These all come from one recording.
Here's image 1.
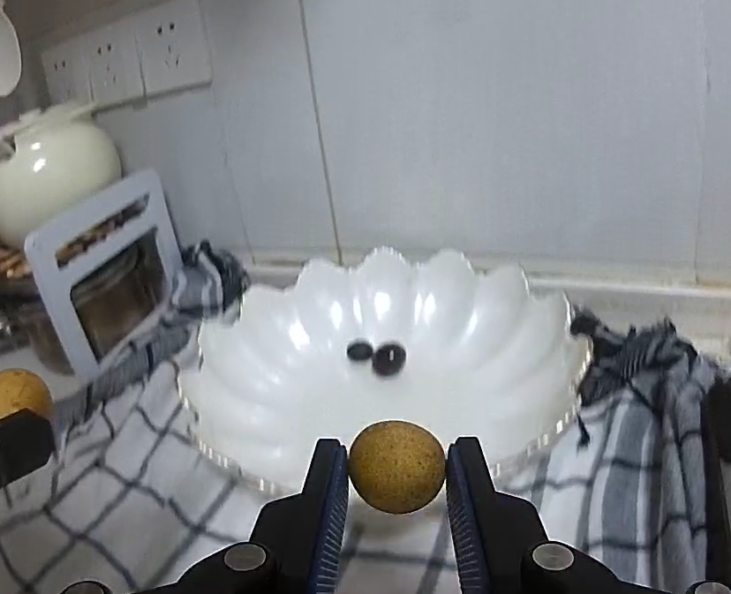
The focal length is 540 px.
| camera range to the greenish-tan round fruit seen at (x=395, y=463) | 11.5 cm |
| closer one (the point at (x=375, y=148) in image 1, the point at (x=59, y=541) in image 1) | The point at (x=59, y=541) in image 1 |
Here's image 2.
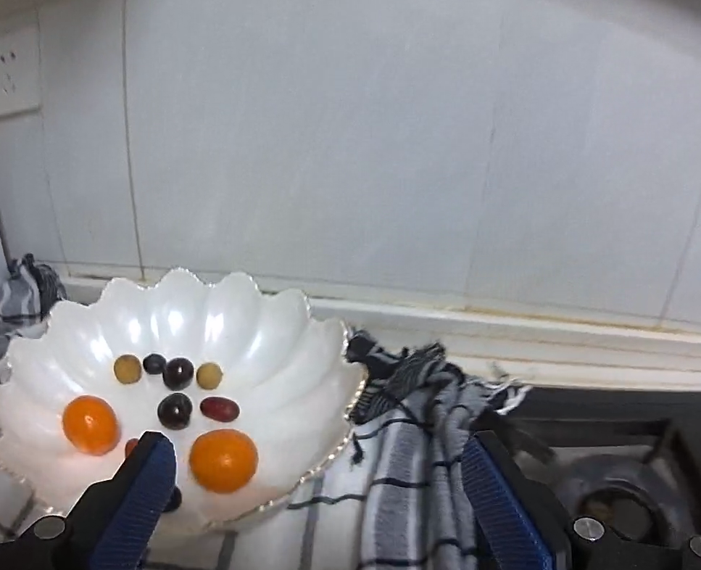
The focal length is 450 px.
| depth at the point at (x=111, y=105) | 36.0 cm |
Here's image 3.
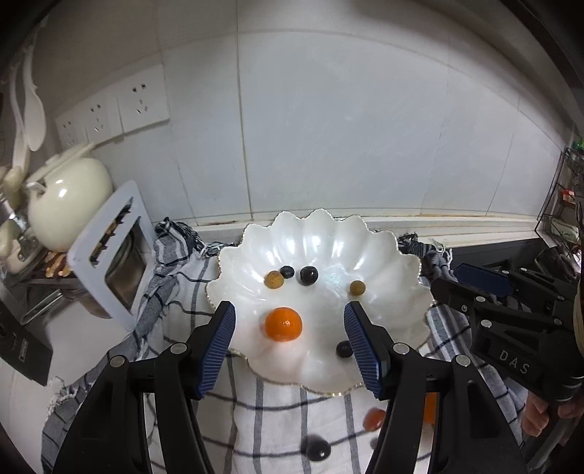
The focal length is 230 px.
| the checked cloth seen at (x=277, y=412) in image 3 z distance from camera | 20.3 cm |
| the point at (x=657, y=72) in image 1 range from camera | 35.3 cm |
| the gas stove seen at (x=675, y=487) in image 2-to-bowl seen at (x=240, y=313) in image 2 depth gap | 17.1 cm |
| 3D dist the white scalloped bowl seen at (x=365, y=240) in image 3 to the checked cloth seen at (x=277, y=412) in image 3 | 28.4 cm |
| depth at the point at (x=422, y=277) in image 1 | 48.2 cm |
